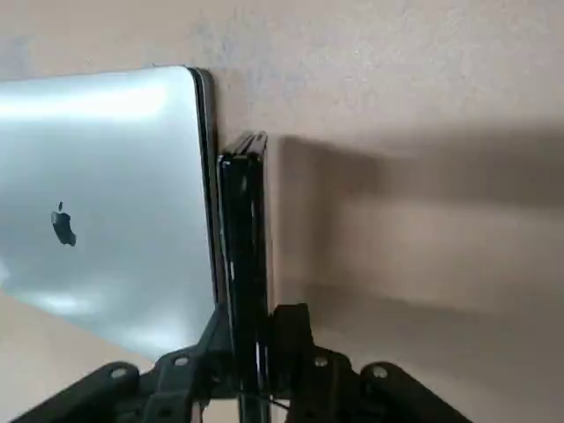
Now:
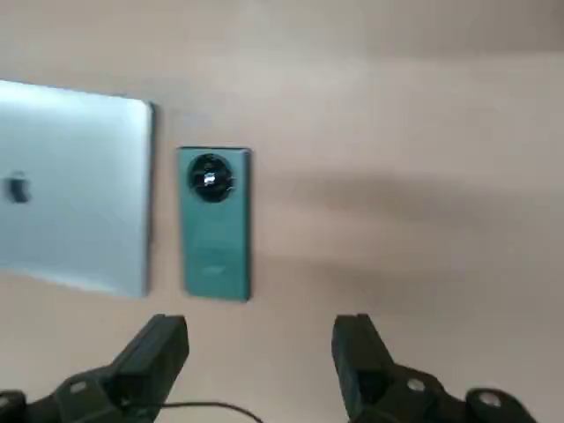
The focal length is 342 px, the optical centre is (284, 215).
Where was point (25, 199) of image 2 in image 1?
[71, 240]
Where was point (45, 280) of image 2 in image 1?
[106, 340]
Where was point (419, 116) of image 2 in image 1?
out of view
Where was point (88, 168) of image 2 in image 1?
[127, 191]
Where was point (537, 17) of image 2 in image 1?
out of view
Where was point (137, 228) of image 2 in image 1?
[202, 283]
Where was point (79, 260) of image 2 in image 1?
[136, 321]
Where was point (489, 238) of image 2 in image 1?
out of view
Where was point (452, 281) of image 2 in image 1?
out of view
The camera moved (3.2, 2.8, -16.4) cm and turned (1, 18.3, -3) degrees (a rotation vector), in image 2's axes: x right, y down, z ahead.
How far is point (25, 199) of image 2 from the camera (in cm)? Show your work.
Match in image 1: (71, 240)
Lens distortion: small
Corrected for the turn = (71, 240) rotated by (-1, -18.3, 3) degrees = (-129, 237)
Disparity in x = -129 − 25 = -154 px
Pixels from centre = -129 − 284 = -413 px
Depth = (focal length × move right − pixels from centre × move ahead) / disparity = (342 × 3.2 − (-413) × (-16.4)) / (-154) = (1094.4 − 6773.2) / (-154) = -5678.8 / (-154) = 36.9 cm
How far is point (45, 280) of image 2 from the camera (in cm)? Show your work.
Match in image 1: (106, 340)
Lens distortion: small
Corrected for the turn = (106, 340) rotated by (-1, -18.3, 3) degrees = (-79, 367)
Disparity in x = -79 − 45 = -124 px
Pixels from centre = -79 − 284 = -363 px
Depth = (focal length × move right − pixels from centre × move ahead) / disparity = (342 × 3.2 − (-363) × (-16.4)) / (-124) = (1094.4 − 5953.2) / (-124) = -4858.8 / (-124) = 39.2 cm
